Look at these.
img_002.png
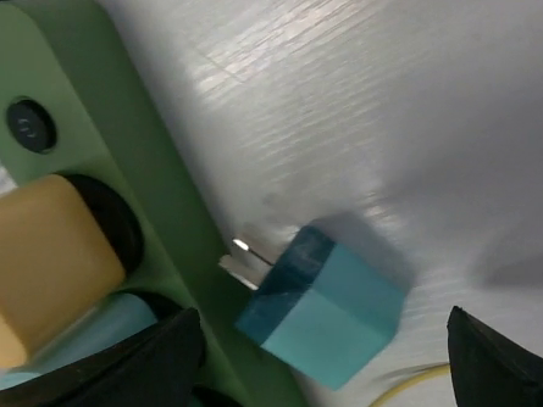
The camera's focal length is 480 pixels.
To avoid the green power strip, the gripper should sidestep right.
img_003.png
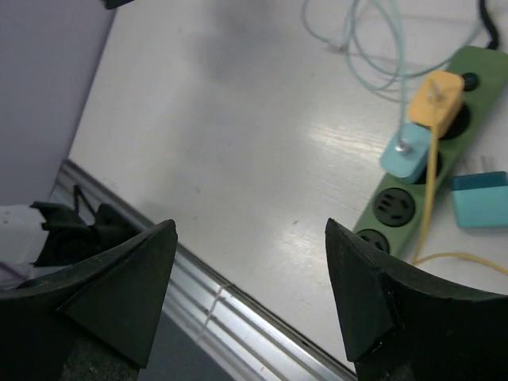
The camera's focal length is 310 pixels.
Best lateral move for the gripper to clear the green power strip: left.
